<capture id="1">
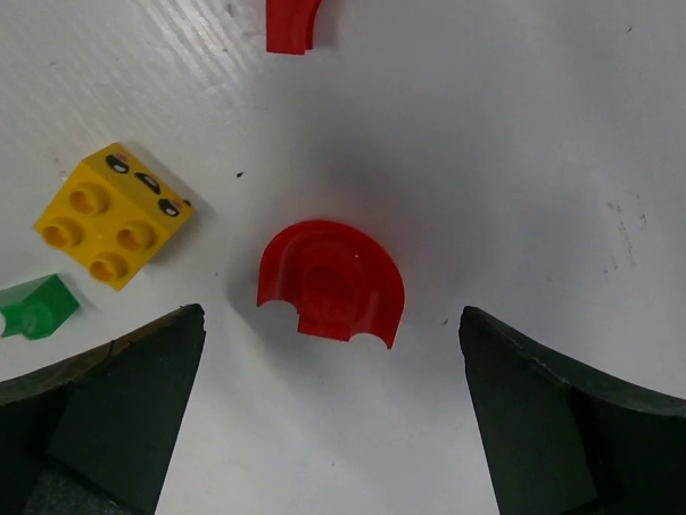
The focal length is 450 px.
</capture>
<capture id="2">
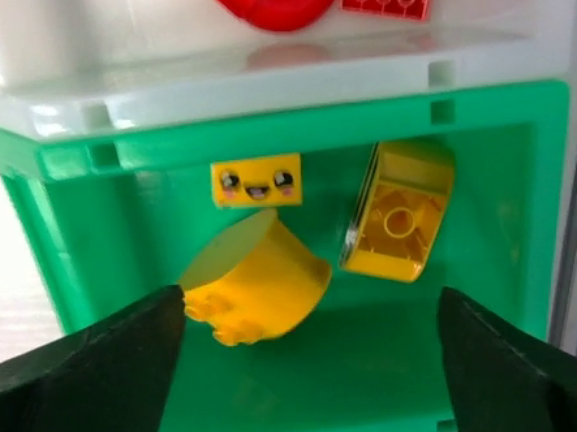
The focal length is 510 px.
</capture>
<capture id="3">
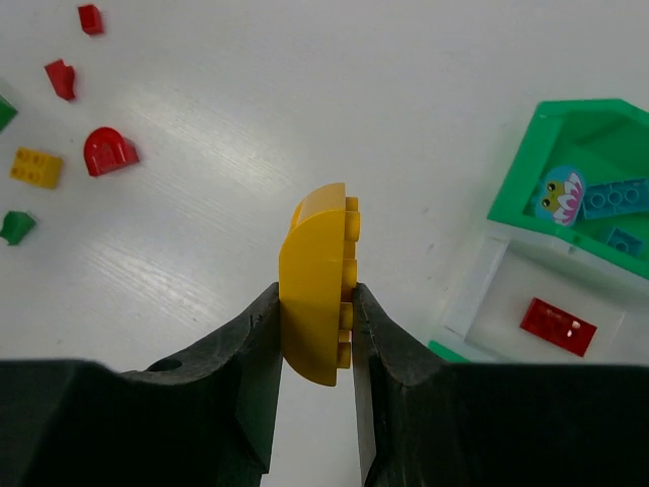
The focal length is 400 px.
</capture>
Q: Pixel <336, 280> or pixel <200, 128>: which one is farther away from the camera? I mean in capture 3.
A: Probably pixel <200, 128>.
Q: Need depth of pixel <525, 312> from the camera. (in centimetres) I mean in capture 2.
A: The camera is 15.8 centimeters from pixel <525, 312>.
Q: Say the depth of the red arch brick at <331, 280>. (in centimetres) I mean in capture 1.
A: Looks like 14.0 centimeters.
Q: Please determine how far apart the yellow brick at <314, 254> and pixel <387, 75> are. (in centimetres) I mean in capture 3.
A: Close to 32.5 centimeters.
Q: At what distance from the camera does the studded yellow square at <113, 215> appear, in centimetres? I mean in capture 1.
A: The depth is 13.0 centimeters.
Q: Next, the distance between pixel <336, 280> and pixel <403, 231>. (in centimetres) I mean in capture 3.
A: Straight line: 27.6 centimeters.
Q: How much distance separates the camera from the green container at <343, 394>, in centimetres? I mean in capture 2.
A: Maybe 18.9 centimeters.
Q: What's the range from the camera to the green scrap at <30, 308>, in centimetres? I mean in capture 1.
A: Roughly 15.8 centimeters.
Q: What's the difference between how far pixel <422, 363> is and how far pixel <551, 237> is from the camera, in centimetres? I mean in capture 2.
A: Depth difference is 5.1 centimeters.
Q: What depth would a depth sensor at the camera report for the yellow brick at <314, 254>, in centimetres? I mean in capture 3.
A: The camera is 12.3 centimeters from the yellow brick at <314, 254>.
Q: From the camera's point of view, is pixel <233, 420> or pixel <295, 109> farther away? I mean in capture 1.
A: Pixel <233, 420> is the more distant one.
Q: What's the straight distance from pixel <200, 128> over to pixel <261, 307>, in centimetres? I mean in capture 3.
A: They're about 32.9 centimeters apart.
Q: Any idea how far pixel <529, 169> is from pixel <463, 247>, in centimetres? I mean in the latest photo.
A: Roughly 9.2 centimeters.
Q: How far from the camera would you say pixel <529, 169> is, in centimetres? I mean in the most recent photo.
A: Close to 35.2 centimeters.
